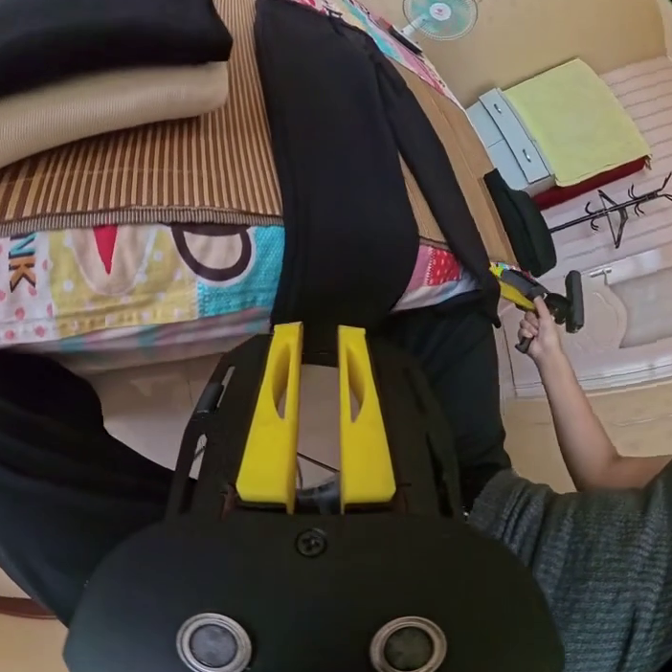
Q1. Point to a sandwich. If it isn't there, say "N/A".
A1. N/A

Q2. Give a pixel on a striped mat, and its distance along the optical axis in centimeters. If it isn't there, say "N/A".
A2. <147, 161>, 17 cm

Q3. How far into the scene is the spot at <186, 329>, counting from the camera? Round it.
A3. I'd say 23 cm.

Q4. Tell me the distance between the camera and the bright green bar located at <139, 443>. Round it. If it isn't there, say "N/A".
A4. N/A

